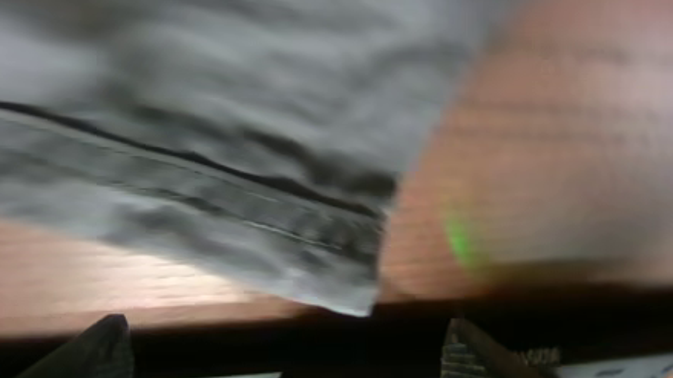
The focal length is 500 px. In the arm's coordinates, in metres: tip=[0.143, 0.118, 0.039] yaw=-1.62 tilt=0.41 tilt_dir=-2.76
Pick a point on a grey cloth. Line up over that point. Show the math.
Grey cloth: pixel (147, 77)
Going straight down, the gripper lands at: (255, 178)
Offset right in the image ≈ -0.021 m
Offset up in the image ≈ 0.033 m
Image right, in the arm's axes = (cos(yaw), sin(yaw)) = (cos(-1.62), sin(-1.62)) = (-0.049, -0.999)
Image up, in the arm's axes = (-sin(yaw), cos(yaw)) = (0.999, -0.049)
Move = offset right · image right + offset up · image up = -0.021 · (-0.049, -0.999) + 0.033 · (0.999, -0.049) = (0.034, 0.019) m
New position = tip + move = (0.143, 0.118) + (0.034, 0.019) = (0.177, 0.137) m
Distance to move = √(0.034² + 0.019²) = 0.039 m
Already lined up (within 0.02 m)? 0.039 ≥ 0.02, so no
